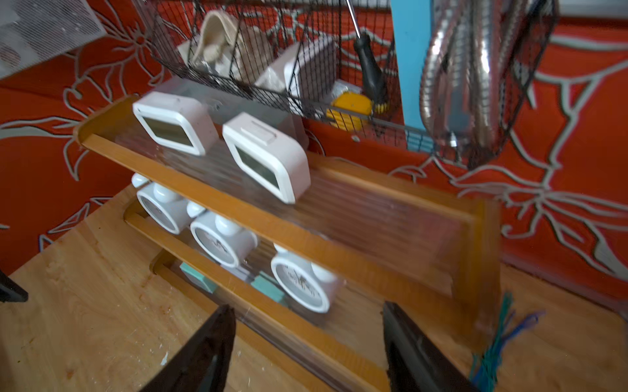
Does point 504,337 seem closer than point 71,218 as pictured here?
Yes

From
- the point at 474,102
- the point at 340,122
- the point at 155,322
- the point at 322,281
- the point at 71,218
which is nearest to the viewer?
the point at 474,102

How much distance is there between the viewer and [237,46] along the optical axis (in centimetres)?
32.4

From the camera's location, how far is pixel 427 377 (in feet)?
0.206

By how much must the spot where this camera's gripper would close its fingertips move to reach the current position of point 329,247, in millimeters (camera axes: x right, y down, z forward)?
(17, -9, 80)

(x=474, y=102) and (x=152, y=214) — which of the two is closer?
(x=474, y=102)

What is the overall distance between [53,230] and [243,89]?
724 millimetres

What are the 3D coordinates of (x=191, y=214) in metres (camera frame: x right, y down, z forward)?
(-0.144, 0.027, 0.274)

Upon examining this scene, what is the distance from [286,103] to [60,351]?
2.011 ft

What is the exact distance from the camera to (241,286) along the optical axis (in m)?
0.302

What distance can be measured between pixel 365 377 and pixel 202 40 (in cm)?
47.6

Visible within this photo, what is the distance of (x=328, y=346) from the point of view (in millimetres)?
254

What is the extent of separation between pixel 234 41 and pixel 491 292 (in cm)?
39.5

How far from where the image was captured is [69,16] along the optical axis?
1.364ft

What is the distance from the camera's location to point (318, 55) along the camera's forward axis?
30.3 cm

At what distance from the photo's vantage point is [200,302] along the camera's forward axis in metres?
0.428

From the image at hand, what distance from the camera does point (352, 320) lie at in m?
0.399

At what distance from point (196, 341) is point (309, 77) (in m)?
0.303

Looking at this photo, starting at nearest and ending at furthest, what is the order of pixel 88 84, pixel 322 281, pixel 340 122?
1. pixel 322 281
2. pixel 340 122
3. pixel 88 84

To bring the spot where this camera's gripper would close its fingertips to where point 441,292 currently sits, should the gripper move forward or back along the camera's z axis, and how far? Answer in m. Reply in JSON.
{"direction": "forward", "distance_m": 0.051}

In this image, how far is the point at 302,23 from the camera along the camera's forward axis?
39.3 cm

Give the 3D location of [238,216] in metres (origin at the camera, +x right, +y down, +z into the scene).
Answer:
(-0.064, 0.022, 0.204)

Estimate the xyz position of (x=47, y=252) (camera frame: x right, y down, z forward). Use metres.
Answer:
(-0.674, 0.149, 0.570)

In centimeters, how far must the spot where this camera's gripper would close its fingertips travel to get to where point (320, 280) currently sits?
12.8

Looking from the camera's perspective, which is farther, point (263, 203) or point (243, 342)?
point (243, 342)

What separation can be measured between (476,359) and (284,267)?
34.1 cm

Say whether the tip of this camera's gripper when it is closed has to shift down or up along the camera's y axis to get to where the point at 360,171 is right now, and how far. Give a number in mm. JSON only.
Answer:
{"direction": "up", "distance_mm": 69}
